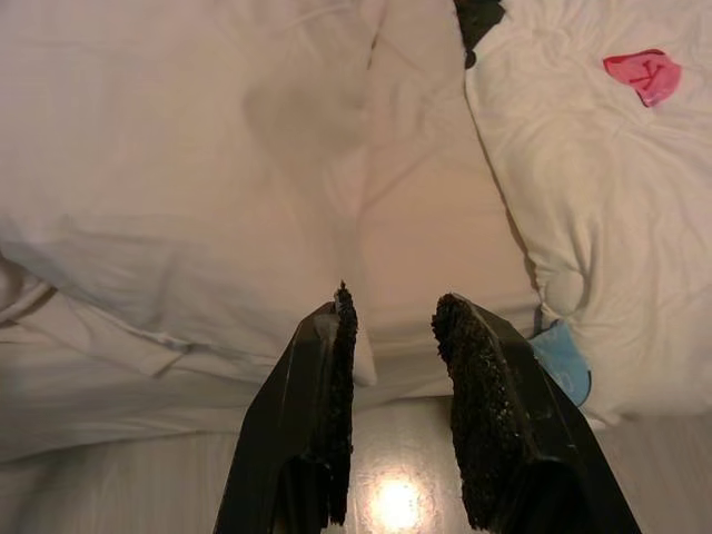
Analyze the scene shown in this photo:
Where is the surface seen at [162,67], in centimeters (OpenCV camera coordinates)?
(-12.0, -11.9, 27.5)

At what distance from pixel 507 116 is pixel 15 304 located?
445 millimetres

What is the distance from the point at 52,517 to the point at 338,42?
35.81 inches

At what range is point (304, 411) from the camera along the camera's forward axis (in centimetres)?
7.3

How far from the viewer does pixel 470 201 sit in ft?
1.363

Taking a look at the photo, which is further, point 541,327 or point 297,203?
point 541,327

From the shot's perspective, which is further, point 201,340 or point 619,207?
point 619,207

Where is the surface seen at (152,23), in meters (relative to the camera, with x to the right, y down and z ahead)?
(-0.131, -0.150, 0.284)

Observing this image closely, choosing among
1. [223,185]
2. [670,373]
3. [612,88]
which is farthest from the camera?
[612,88]

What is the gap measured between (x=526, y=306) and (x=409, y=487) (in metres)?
0.444

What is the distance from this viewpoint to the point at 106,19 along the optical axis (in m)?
0.281

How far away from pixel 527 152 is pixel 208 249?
292 mm

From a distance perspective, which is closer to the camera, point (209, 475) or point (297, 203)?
point (297, 203)

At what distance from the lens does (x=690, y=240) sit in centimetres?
35.1

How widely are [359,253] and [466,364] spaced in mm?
280

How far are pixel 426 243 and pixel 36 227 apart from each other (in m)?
0.282

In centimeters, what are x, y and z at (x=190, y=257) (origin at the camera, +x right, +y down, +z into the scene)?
(-9.7, -0.2, 26.0)

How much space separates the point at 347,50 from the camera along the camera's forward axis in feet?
1.230

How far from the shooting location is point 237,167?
0.888 feet

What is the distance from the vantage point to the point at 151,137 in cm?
26.2

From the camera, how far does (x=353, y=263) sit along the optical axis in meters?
0.337

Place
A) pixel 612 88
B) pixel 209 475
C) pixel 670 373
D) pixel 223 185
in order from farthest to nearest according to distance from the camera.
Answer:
pixel 209 475 → pixel 612 88 → pixel 670 373 → pixel 223 185

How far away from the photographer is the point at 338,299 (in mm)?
104
